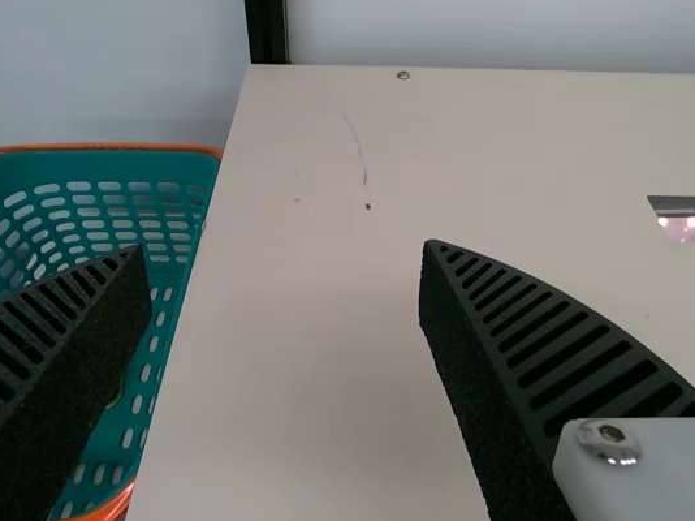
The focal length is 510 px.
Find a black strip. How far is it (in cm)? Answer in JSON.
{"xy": [257, 3], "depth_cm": 49.3}
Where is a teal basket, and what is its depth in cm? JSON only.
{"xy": [25, 215], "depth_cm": 56.3}
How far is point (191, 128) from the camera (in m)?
0.651
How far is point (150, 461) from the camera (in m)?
0.273
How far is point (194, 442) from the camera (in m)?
0.281
